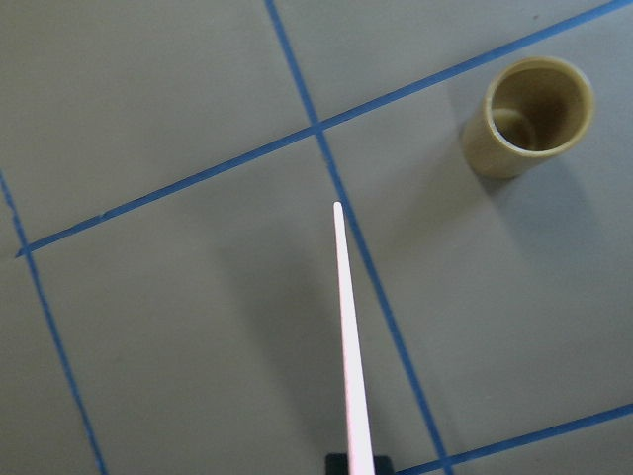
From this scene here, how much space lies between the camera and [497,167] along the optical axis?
43.7 cm

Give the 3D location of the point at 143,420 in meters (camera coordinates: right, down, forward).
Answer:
(-0.212, 0.224, 0.557)

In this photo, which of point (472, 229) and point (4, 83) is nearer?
point (472, 229)

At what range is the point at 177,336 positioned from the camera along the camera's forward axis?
1.801ft

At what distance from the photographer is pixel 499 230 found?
492 millimetres

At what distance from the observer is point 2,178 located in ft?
1.918

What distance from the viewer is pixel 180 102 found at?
546 mm

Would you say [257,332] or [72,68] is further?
[72,68]

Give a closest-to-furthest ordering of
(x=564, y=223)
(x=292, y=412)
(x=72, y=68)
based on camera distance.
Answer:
(x=564, y=223), (x=292, y=412), (x=72, y=68)

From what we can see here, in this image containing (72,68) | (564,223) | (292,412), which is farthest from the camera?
(72,68)

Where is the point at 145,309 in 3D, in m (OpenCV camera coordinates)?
(-0.209, 0.089, 0.555)

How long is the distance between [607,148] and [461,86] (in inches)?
6.45

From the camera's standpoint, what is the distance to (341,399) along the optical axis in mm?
519

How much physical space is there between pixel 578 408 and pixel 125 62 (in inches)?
25.47

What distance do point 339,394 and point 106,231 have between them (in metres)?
0.343

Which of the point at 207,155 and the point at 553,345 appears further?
the point at 207,155

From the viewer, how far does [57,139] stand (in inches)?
22.50

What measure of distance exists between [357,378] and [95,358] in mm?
499

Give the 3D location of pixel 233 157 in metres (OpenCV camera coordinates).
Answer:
(-0.098, -0.092, 0.536)

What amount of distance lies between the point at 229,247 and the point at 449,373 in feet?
0.935

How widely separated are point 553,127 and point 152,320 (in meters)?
0.485

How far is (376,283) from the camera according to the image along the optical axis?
0.512 meters

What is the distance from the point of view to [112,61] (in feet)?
1.835
